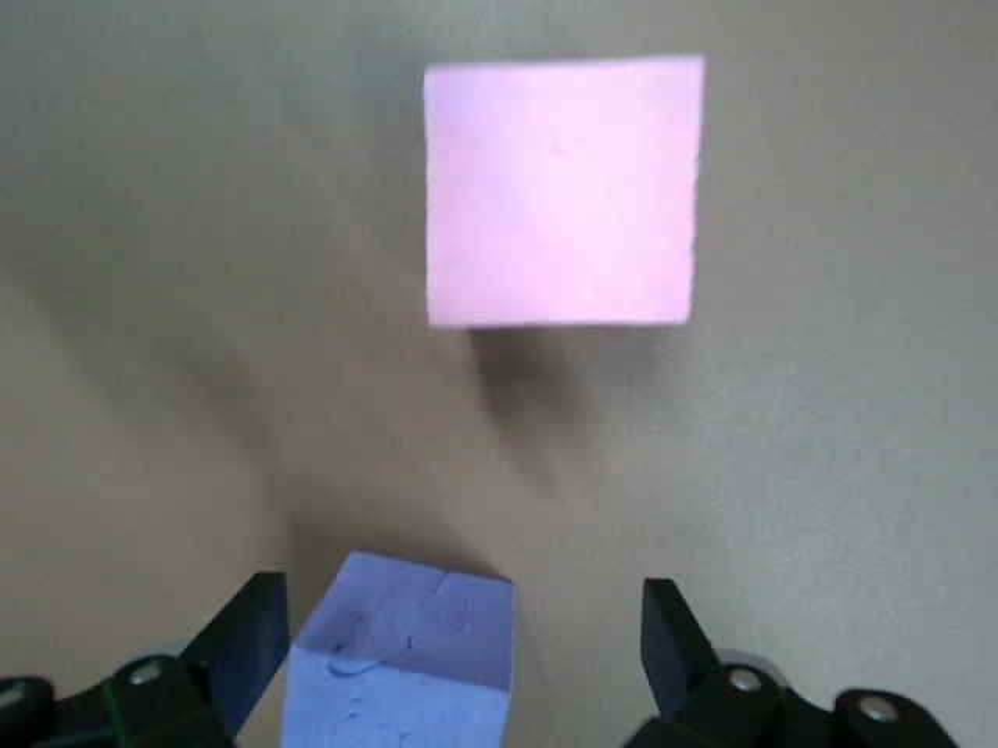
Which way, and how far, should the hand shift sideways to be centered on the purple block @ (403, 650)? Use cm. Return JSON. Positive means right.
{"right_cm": -1.9}
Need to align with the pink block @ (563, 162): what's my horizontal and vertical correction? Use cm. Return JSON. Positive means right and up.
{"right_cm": 2.4, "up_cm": 11.4}
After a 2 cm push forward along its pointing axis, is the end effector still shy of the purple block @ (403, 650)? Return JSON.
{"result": false}
